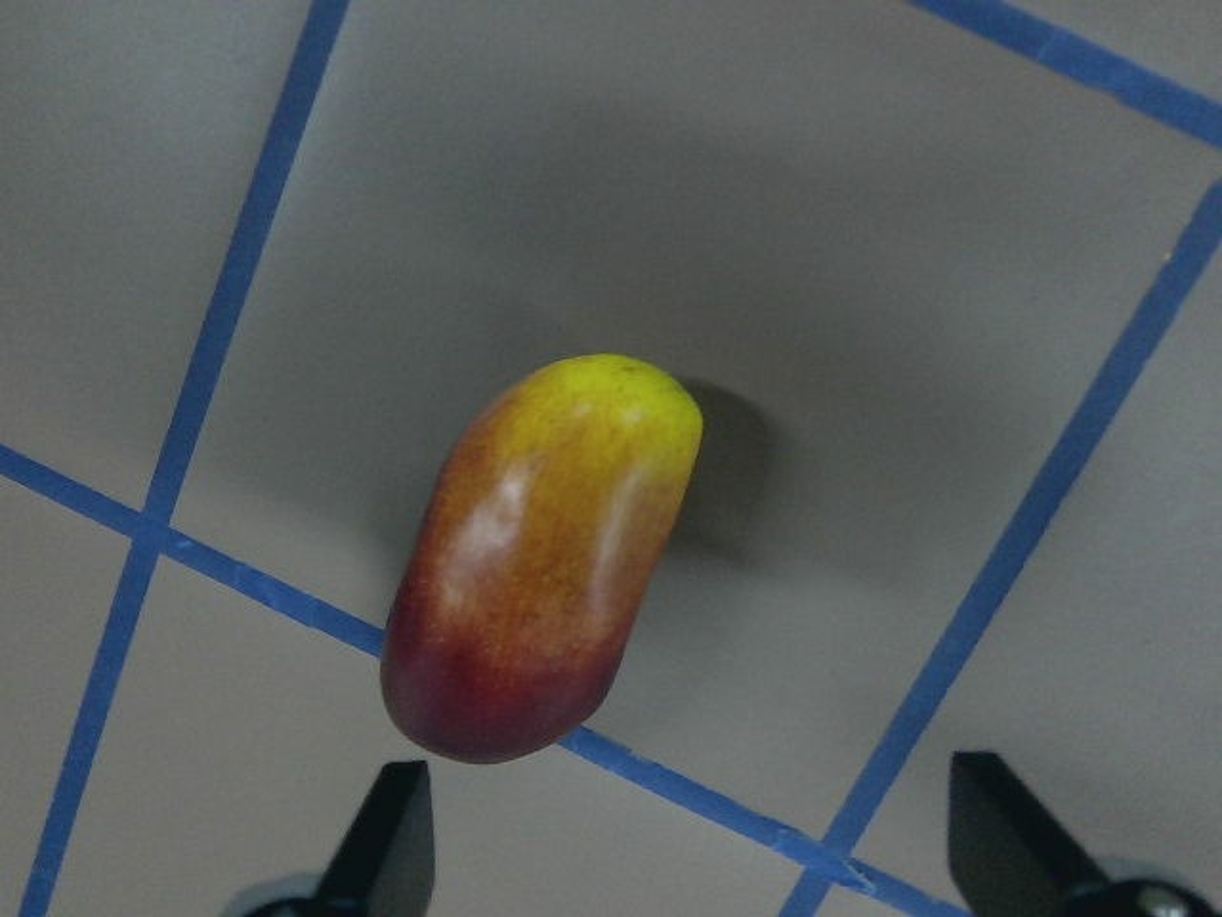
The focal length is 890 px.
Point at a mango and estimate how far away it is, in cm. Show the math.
Position in the image: (558, 495)
Edges: (454, 760), (613, 354)
Span in the image = √((613 - 454)² + (760 - 354)²) = 436 px
Real span ≈ 11.0 cm
Distance = focal length × real span / span in the image = 890 × 11.0 / 436 = 22.5 cm
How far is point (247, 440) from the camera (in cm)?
27.3
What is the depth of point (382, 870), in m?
0.117
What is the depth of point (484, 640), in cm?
21.2
